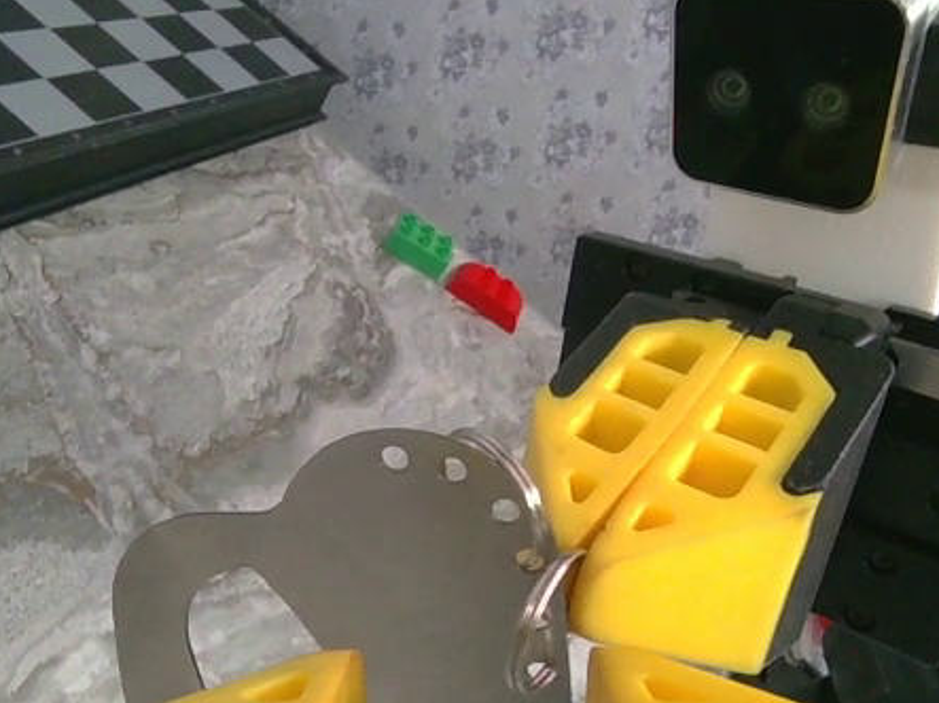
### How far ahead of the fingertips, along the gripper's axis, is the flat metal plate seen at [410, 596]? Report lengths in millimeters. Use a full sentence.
Measured along the approach axis, the fingertips are short of the flat metal plate seen at [410, 596] by 32 mm.

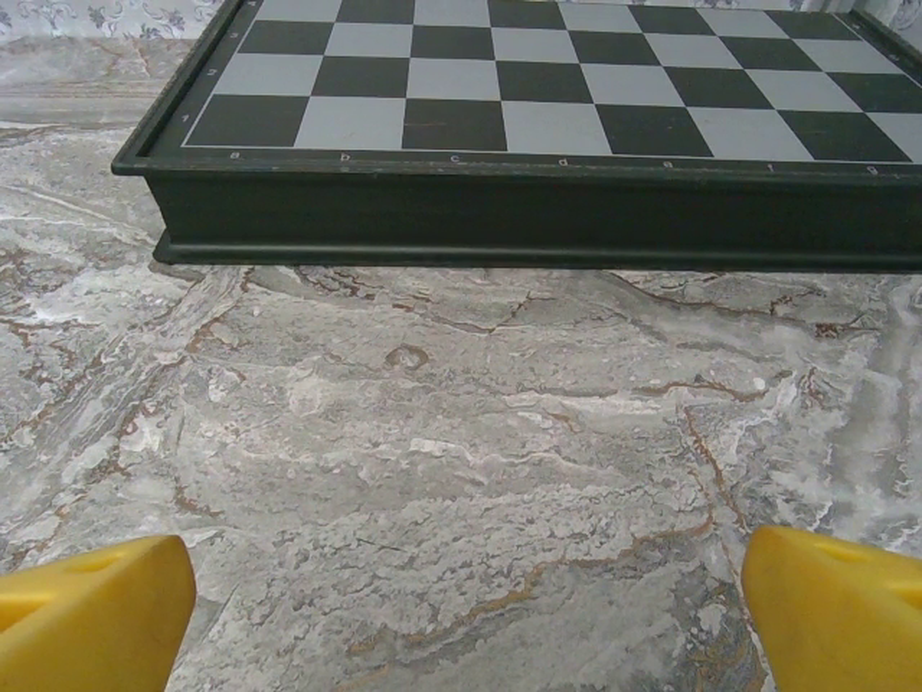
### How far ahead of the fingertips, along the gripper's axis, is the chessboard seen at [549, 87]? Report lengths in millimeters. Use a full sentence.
Measured along the approach axis, the fingertips are short of the chessboard by 203 mm.

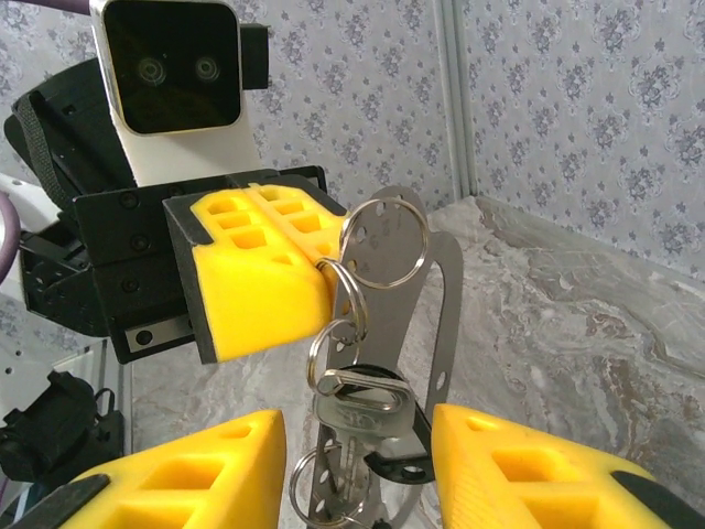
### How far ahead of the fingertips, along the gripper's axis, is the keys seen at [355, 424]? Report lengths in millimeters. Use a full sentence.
Measured along the approach axis, the fingertips are short of the keys seen at [355, 424] by 17 mm.

